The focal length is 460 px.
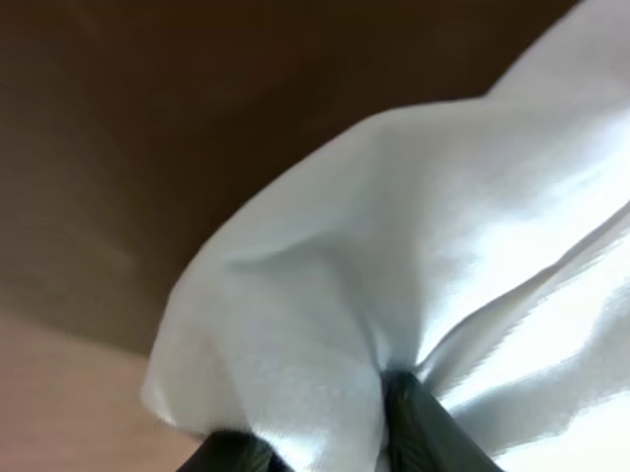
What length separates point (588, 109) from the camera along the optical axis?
6.7 cm

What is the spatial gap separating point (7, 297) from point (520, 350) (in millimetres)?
93

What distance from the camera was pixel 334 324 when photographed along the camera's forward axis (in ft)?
0.26

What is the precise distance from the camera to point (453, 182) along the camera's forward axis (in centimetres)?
7.0

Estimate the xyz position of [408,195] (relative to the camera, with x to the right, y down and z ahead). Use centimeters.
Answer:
(1.5, -0.6, 7.1)

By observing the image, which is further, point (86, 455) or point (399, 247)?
point (86, 455)

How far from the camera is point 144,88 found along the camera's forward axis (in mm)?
62

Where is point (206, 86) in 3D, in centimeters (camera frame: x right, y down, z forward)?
(-1.5, -2.0, 6.3)

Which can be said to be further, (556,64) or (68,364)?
(68,364)

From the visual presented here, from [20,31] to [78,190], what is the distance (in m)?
0.02

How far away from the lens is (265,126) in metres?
0.07

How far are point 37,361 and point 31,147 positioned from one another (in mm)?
42

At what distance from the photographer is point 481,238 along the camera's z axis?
0.249ft

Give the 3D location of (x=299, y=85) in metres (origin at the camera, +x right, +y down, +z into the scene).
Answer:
(-0.002, -0.021, 0.064)

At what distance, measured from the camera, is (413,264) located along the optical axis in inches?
3.03

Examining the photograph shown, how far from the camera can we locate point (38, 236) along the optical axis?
70mm

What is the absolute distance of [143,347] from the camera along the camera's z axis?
0.282 feet

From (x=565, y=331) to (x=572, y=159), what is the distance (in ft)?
0.12

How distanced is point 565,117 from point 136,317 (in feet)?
0.26
